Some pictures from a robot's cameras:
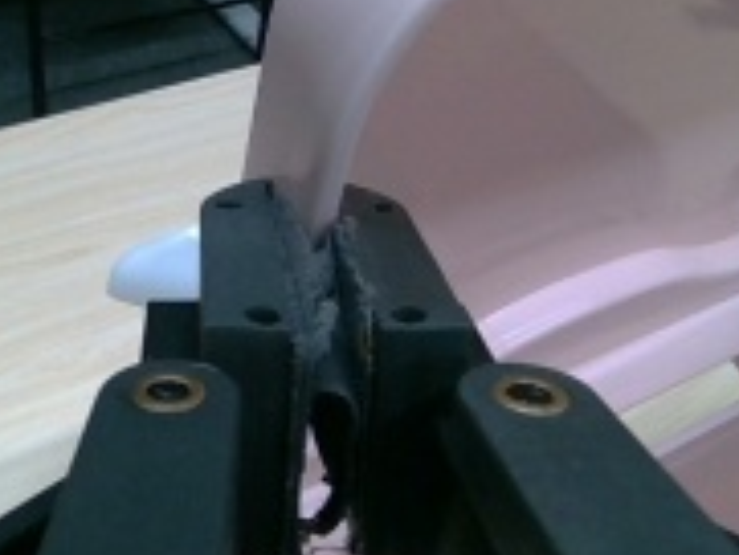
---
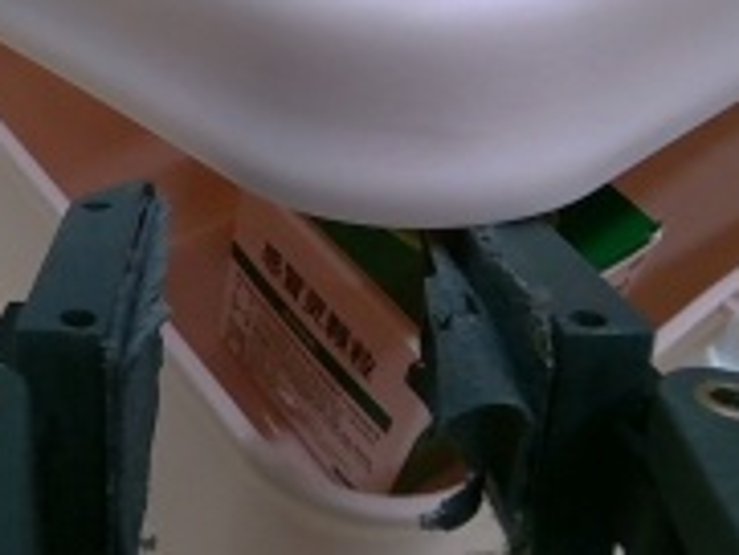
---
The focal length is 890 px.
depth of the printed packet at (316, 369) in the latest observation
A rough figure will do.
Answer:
25 cm
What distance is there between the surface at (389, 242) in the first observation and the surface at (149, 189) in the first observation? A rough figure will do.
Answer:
39 cm
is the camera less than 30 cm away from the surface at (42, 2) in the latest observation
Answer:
Yes
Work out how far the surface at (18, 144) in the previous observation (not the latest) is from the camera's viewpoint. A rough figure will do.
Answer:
48 cm
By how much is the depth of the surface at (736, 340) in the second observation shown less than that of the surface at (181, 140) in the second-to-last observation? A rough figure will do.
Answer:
33 cm
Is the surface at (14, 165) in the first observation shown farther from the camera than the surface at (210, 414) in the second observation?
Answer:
Yes
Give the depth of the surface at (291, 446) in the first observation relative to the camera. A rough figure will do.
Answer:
8 cm
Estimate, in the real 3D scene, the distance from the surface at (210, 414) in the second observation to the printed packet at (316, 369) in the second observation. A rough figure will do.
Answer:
13 cm
